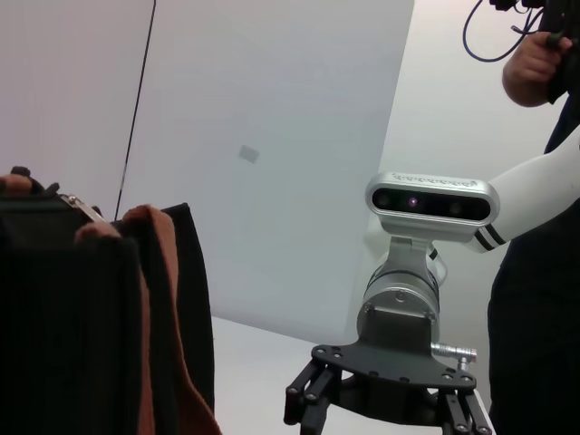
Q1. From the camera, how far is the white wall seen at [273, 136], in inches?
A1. Approximately 33.5in.

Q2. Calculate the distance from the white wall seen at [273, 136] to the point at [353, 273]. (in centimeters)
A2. I get 24.5cm.

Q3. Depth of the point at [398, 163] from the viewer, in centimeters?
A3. About 163.0cm.

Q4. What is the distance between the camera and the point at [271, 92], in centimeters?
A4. The camera is 84.7cm from the point at [271, 92].

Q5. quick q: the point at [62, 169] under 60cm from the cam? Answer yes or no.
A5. no

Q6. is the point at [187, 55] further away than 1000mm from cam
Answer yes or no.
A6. no

